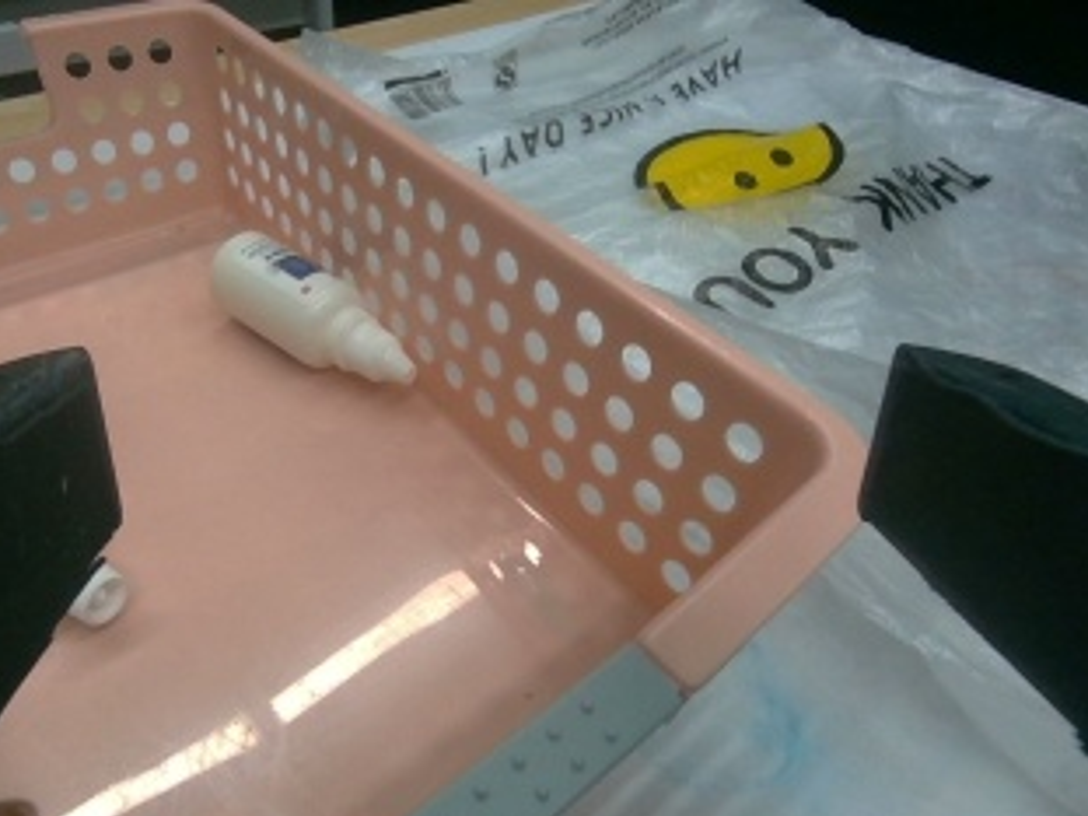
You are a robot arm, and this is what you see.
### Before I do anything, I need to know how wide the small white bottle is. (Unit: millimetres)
Around 29 mm

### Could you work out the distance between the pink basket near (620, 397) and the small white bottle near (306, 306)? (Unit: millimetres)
Around 112 mm

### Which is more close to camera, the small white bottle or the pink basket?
The pink basket

